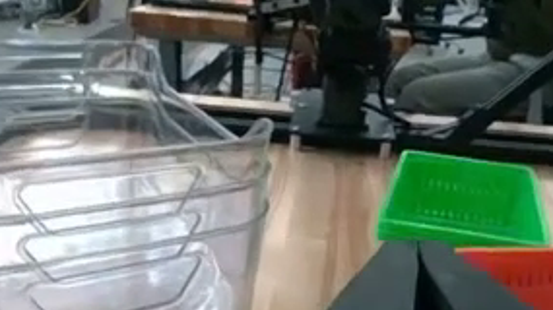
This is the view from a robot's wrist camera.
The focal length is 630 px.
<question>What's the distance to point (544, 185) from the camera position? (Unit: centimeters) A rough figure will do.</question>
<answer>~67 cm</answer>
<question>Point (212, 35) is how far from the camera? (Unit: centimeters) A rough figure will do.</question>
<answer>~176 cm</answer>
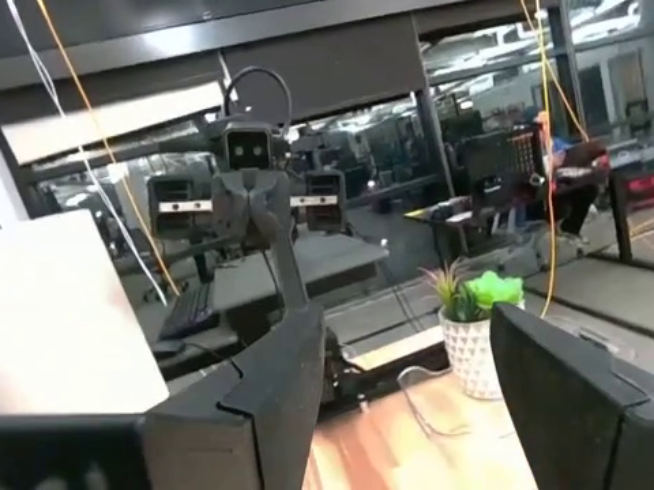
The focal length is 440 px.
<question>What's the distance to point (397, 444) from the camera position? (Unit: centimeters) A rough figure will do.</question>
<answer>~62 cm</answer>
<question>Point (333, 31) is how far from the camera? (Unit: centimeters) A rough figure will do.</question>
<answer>~354 cm</answer>
